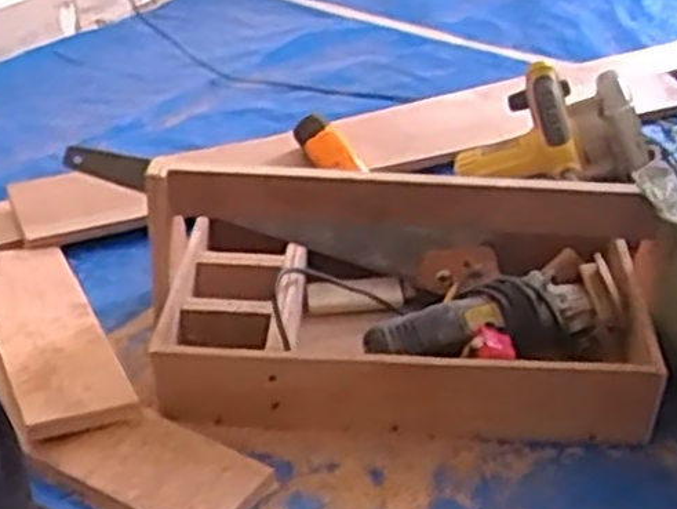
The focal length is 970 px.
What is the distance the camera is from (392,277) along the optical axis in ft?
3.387

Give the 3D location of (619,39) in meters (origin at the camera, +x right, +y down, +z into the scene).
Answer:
(0.518, -0.396, 1.774)

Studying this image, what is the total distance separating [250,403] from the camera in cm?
89.3

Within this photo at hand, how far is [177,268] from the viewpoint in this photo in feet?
3.185

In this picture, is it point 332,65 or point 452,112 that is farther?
point 332,65

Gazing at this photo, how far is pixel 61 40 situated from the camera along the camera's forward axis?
1633mm

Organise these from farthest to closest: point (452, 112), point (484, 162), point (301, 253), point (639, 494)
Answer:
point (452, 112), point (484, 162), point (301, 253), point (639, 494)

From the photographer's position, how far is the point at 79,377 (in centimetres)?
92.8

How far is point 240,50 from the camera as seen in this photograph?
1.660 m

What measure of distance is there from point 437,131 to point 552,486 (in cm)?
70.6

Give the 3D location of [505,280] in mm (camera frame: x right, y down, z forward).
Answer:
(169, 26, 973)

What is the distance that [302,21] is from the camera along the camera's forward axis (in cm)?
187.2

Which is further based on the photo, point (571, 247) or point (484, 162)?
point (484, 162)

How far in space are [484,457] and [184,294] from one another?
33.7 cm

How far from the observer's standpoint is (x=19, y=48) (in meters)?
1.622

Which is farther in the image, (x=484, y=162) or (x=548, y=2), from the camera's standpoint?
(x=548, y=2)

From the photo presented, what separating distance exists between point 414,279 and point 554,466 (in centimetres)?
26.3

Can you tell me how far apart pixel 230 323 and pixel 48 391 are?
0.179 metres

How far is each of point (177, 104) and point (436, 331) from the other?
72.9 cm

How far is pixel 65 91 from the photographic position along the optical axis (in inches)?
61.39

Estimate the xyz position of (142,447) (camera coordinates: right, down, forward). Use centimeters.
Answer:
(-17.3, 17.1, 86.4)

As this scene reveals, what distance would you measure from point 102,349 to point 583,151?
592 mm

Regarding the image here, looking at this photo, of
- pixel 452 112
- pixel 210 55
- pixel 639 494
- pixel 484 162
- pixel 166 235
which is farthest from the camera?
pixel 210 55
